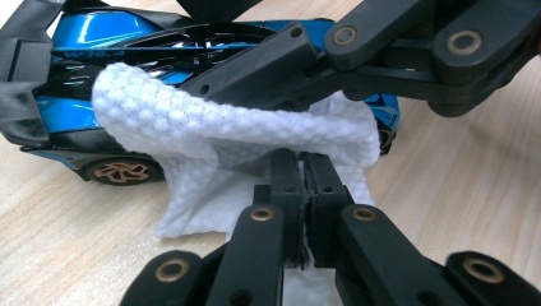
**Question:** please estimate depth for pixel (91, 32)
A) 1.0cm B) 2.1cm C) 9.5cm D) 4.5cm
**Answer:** C)

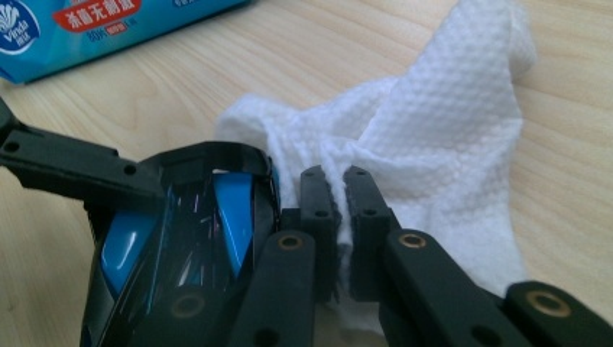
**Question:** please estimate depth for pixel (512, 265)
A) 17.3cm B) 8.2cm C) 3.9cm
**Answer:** B)

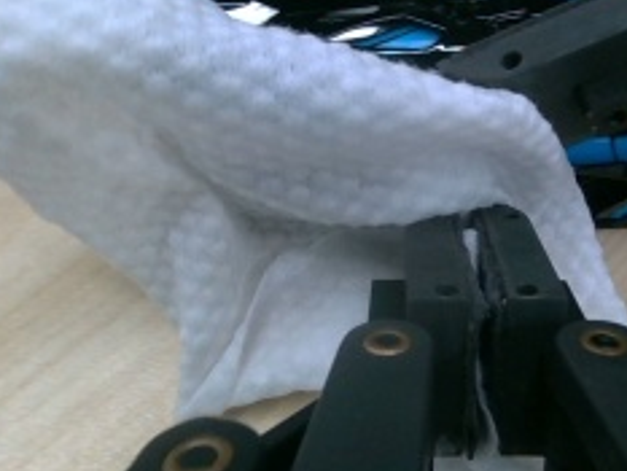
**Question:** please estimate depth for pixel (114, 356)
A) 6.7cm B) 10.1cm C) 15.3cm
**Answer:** B)

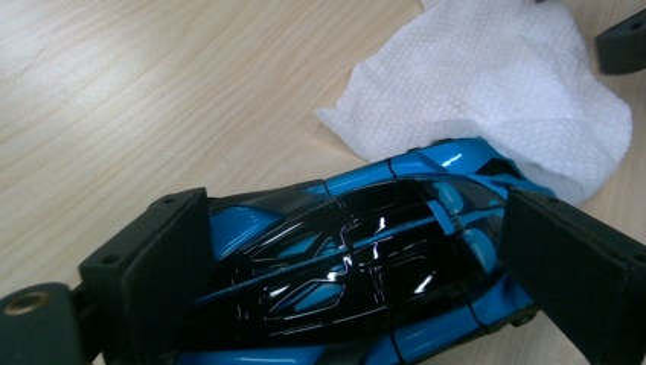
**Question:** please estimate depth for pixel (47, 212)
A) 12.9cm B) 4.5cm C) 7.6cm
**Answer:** A)

